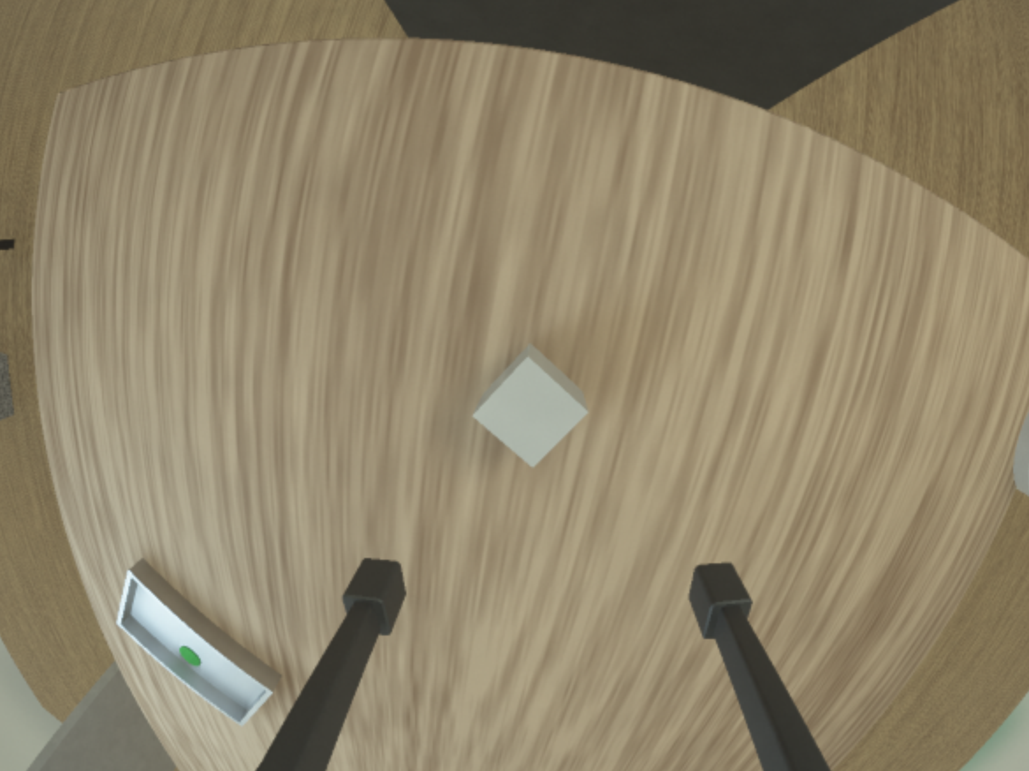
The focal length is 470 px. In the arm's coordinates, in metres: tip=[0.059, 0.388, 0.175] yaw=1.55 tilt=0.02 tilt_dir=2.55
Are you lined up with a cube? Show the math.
Cube: pixel (532, 405)
Where the gripper would land: (546, 438)
Gap right in the image ≈ -0.006 m
Gap up in the image ≈ 0.025 m
Image right, in the arm's axes = (cos(yaw), sin(yaw)) = (cos(1.55), sin(1.55)) = (0.021, 1.000)
Image up, in the arm's axes = (-sin(yaw), cos(yaw)) = (-1.000, 0.021)
Move = gap right * image right + gap up * image up = -0.006 * (0.021, 1.000) + 0.025 * (-1.000, 0.021) = (-0.025, -0.005) m
Target = tip + move = (0.059, 0.388) + (-0.025, -0.005) = (0.034, 0.383) m
Distance to move = sqrt((-0.025)^2 + (-0.005)^2) = 0.025 m
Lined up (within 0.02 m)? 0.025 >= 0.02, so no
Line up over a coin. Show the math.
Coin: pixel (190, 655)
Where the gripper would land: (546, 438)
Gap right in the image ≈ -0.281 m
Gap up in the image ≈ -0.194 m
Image right, in the arm's axes = (cos(yaw), sin(yaw)) = (cos(1.55), sin(1.55)) = (0.021, 1.000)
Image up, in the arm's axes = (-sin(yaw), cos(yaw)) = (-1.000, 0.021)
Move = gap right * image right + gap up * image up = -0.281 * (0.021, 1.000) + (-0.194) * (-1.000, 0.021) = (0.188, -0.285) m
Target = tip + move = (0.059, 0.388) + (0.188, -0.285) = (0.247, 0.103) m
Distance to move = sqrt(0.188^2 + (-0.285)^2) = 0.341 m
Already lined up (within 0.02 m)? 0.341 >= 0.02, so no
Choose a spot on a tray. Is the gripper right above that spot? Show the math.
Tray: pixel (173, 638)
Where the gripper would land: (546, 438)
Gap right in the image ≈ -0.296 m
Gap up in the image ≈ -0.181 m
Image right, in the arm's axes = (cos(yaw), sin(yaw)) = (cos(1.55), sin(1.55)) = (0.021, 1.000)
Image up, in the arm's axes = (-sin(yaw), cos(yaw)) = (-1.000, 0.021)
Move = gap right * image right + gap up * image up = -0.296 * (0.021, 1.000) + (-0.181) * (-1.000, 0.021) = (0.175, -0.300) m
Target = tip + move = (0.059, 0.388) + (0.175, -0.300) = (0.234, 0.088) m
Distance to move = sqrt(0.175^2 + (-0.300)^2) = 0.347 m
Lined up (within 0.02 m)? 0.347 >= 0.02, so no
